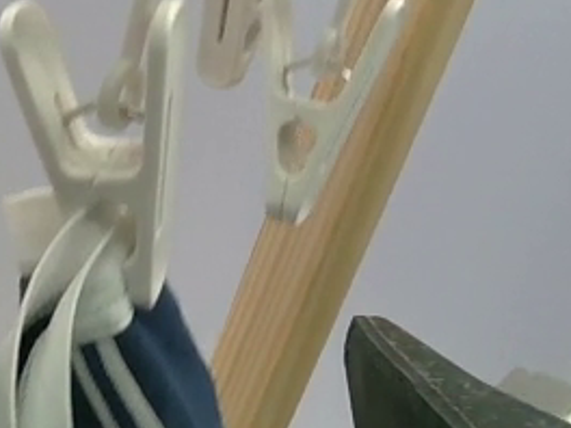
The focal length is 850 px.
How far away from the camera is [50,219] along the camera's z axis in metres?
0.139

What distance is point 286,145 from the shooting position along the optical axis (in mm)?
205

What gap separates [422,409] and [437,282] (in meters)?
0.672

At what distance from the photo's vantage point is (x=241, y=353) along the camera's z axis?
33.6 cm

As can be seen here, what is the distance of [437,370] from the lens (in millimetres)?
116

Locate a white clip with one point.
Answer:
[113,132]

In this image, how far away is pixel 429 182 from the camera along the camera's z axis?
71.6 centimetres

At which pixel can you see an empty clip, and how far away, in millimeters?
[319, 122], 202 millimeters

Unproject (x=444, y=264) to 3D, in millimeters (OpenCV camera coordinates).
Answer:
(137, 45, 763)

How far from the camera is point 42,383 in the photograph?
128 millimetres

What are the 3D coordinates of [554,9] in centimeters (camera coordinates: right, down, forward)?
(21.1, -16.2, 70.5)

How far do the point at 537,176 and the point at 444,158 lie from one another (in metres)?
0.107

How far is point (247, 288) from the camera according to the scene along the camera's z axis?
0.338 metres

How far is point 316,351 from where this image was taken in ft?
1.031
